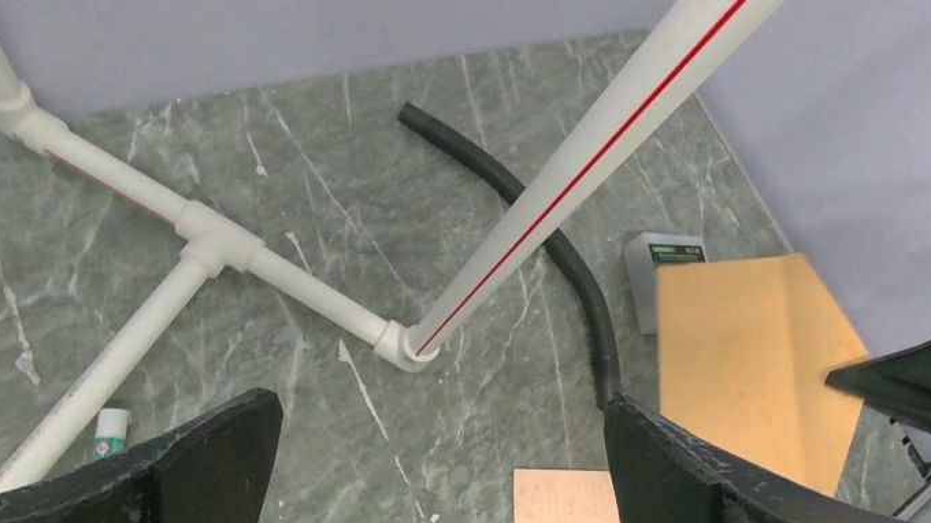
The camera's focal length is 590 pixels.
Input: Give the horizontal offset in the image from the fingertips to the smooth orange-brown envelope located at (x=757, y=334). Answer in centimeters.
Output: 24.6 to the right
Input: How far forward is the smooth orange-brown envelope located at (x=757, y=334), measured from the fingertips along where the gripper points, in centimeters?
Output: 22.7
